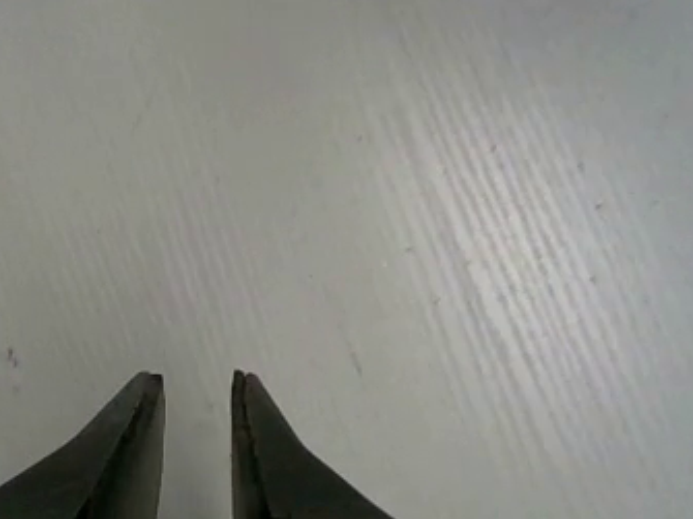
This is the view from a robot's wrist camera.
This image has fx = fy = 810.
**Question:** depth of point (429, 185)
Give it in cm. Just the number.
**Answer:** 27.4

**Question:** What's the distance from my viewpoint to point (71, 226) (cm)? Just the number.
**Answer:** 27.3

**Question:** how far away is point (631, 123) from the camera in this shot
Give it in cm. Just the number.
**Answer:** 27.6

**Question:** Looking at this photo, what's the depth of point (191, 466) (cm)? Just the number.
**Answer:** 26.4

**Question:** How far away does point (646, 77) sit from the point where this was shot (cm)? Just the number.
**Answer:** 27.8

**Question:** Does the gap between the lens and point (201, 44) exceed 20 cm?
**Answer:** yep

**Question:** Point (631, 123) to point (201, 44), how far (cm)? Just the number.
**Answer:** 14.4

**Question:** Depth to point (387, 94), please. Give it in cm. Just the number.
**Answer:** 27.8

